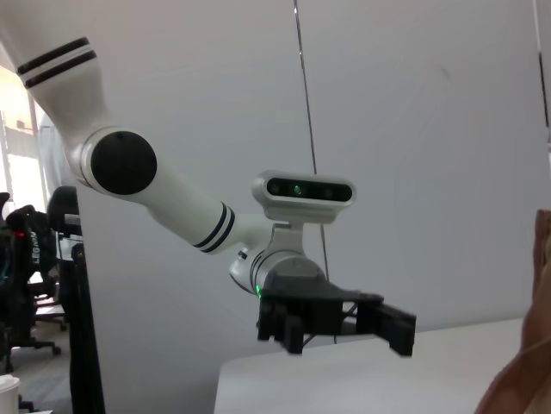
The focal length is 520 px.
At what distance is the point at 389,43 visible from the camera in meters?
0.88

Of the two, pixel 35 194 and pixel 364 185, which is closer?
pixel 364 185

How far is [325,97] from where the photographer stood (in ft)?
2.87

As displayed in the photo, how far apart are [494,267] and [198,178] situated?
0.53 metres

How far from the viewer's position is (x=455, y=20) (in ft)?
2.91

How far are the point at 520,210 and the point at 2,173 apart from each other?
504.8cm

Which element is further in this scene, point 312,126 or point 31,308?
point 31,308

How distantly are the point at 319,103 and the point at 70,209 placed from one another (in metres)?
0.90

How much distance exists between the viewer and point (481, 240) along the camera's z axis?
0.90 meters

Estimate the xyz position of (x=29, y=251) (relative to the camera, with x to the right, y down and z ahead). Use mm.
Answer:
(-1687, 289, 3528)

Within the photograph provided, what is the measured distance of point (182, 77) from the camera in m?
0.85

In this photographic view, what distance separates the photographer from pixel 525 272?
902mm

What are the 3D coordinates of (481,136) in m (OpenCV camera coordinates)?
(0.341, -0.122, 0.895)

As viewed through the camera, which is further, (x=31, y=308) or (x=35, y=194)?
(x=35, y=194)

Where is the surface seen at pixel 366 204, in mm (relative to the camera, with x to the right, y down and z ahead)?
(144, -6, 882)

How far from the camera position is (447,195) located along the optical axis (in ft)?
2.93

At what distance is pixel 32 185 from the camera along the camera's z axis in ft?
16.70

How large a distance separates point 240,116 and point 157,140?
141 mm

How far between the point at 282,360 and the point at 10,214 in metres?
3.25

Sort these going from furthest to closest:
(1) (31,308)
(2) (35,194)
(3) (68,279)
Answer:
(2) (35,194) → (1) (31,308) → (3) (68,279)

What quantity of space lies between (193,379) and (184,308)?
0.12 metres

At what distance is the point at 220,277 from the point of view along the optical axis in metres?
0.87

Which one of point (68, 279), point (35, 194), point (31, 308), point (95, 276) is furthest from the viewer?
point (35, 194)
